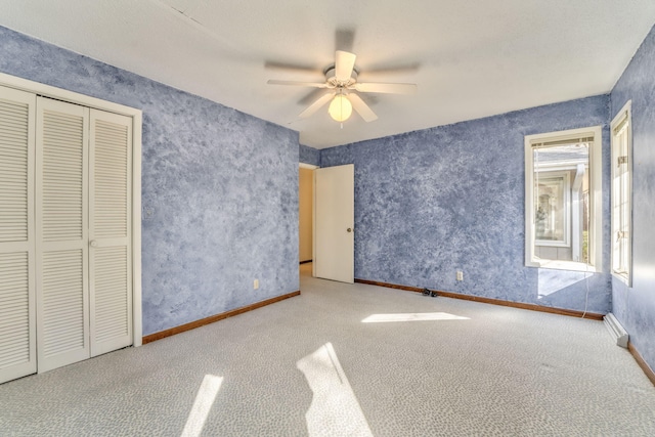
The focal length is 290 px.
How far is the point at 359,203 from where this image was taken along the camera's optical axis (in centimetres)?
497

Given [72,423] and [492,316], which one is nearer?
[72,423]

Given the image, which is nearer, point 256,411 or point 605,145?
point 256,411

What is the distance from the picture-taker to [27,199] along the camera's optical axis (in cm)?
203

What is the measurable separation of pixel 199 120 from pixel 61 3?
136 centimetres

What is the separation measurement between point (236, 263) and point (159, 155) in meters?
1.42

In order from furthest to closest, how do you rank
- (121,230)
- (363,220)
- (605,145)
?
(363,220), (605,145), (121,230)

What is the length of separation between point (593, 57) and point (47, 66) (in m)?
4.20

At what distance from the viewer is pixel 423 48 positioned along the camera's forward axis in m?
2.15

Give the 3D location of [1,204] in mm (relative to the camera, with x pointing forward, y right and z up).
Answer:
(1930, -2188, 96)

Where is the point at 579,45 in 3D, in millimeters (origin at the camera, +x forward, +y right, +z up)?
(2137, 1875, 1285)

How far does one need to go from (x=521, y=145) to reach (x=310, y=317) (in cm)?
327

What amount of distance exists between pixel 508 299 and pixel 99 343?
14.3ft

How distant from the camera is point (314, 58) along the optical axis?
7.45 ft

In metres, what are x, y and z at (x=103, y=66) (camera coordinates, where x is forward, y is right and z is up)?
(2.37, -1.84, 1.26)

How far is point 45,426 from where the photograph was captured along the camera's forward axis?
5.10 feet

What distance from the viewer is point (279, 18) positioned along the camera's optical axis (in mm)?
1840

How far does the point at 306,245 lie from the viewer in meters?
7.36

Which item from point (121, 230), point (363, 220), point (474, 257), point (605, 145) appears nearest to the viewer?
point (121, 230)

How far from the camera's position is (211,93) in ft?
9.71

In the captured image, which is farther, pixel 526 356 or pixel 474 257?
pixel 474 257

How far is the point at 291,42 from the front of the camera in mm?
2076

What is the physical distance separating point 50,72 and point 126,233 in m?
1.31
